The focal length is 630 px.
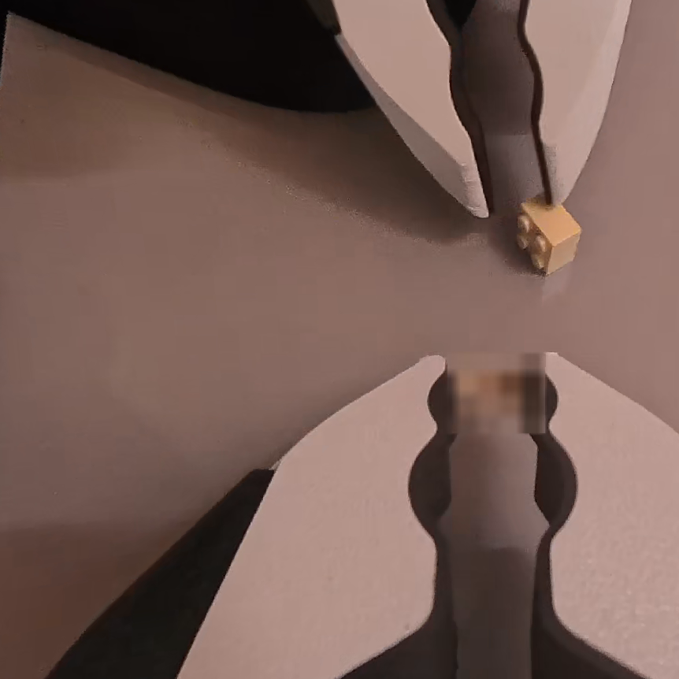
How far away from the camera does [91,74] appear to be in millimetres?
246

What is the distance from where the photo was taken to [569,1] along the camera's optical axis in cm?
13.8

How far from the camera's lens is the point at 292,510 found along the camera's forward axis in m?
0.089

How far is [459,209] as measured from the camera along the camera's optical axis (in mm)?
196

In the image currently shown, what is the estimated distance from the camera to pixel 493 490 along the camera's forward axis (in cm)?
16.0

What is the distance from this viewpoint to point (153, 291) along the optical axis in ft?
0.680

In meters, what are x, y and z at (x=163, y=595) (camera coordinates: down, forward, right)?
(0.031, 0.080, -0.020)

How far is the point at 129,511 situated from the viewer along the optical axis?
0.596 feet

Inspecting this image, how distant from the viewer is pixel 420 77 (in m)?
0.156

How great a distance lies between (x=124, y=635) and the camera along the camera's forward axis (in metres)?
0.075
